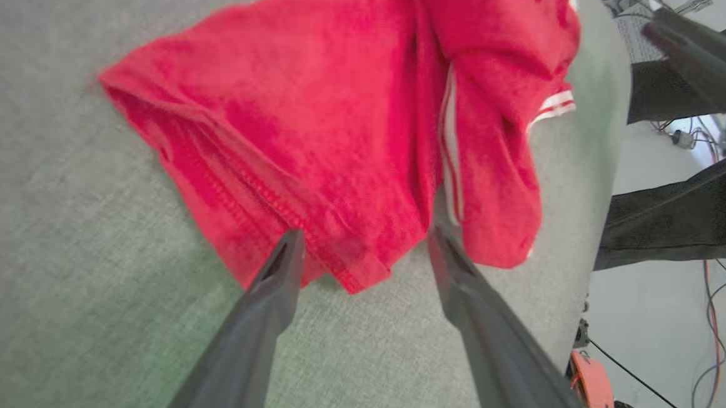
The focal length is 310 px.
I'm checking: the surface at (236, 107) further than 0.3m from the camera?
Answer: no
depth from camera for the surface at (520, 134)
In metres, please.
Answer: 0.163
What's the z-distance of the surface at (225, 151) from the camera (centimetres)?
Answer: 12.6
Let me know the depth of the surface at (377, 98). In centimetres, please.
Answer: 16.4
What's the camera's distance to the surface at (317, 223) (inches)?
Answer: 5.0
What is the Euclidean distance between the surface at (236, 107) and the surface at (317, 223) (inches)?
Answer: 2.4
